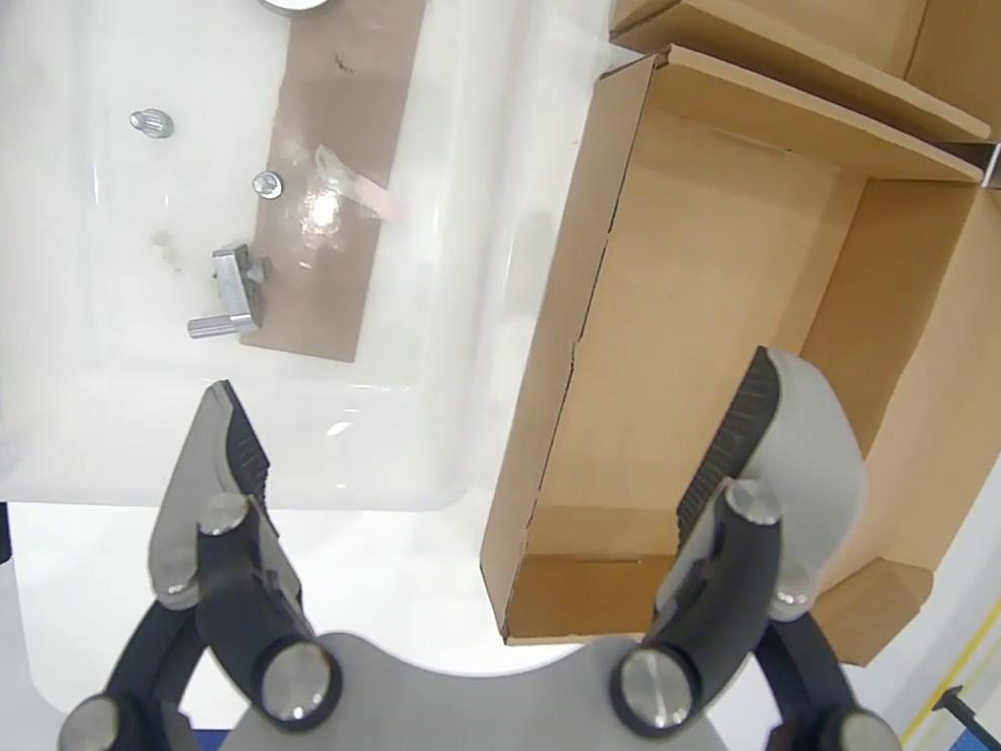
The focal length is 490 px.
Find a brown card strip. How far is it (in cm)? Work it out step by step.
Pixel: (352, 49)
Edge pixels: (275, 118), (396, 142)
Apparent span = √((396 - 275)² + (142 - 118)²) = 123 px
True span ≈ 6.0 cm
Depth = focal length × true span / apparent span = 490 × 6.0 / 123 = 23.9 cm
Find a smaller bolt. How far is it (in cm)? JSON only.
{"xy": [266, 183], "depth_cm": 23.1}
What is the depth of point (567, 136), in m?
0.264
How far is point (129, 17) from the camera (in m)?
0.204
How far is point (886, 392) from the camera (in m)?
0.293
